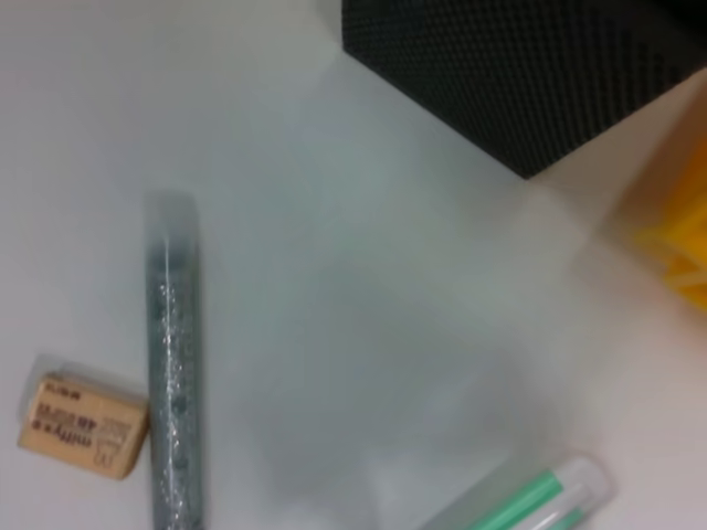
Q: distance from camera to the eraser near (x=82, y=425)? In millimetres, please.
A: Around 192mm.
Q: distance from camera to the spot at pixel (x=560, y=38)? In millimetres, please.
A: Around 124mm.
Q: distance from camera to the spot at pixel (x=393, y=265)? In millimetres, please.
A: Around 205mm.
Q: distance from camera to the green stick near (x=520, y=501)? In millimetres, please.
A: Around 195mm.
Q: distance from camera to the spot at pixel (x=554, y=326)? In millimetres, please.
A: Around 204mm.
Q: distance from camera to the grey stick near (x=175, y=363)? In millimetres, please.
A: Around 194mm.
